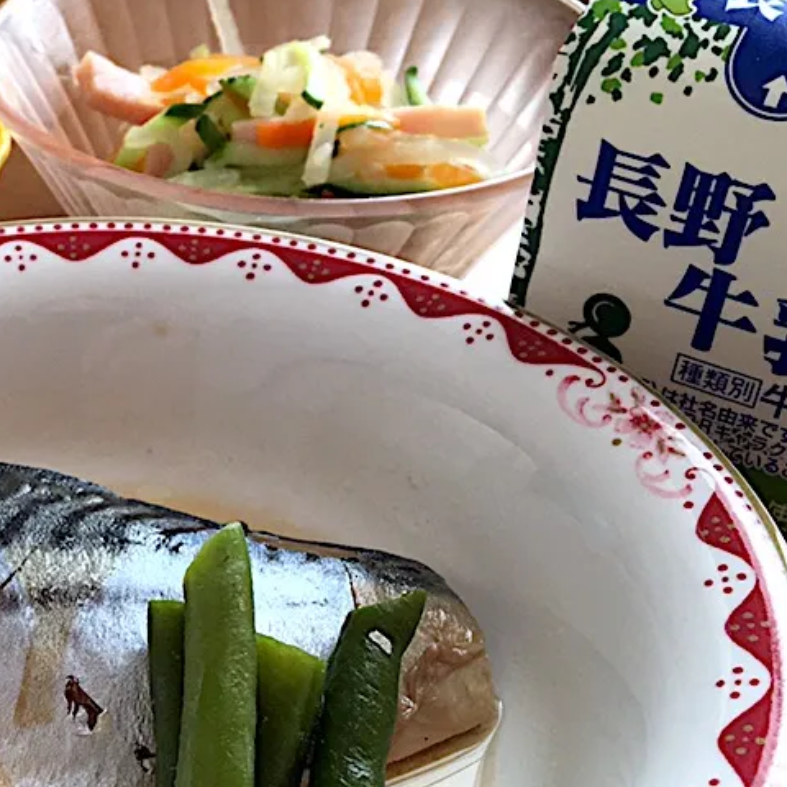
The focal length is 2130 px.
Looking at this photo, what's the depth of the cucumber slice at pixel <164, 135> (metres)? Just the number.
0.396

From the camera, how far is the simmered mackerel fillet (metres)? Just the number.
0.305

Measure the width of the cucumber slice at pixel <164, 135> from the image. (Unit: metres) Just the number.
0.011

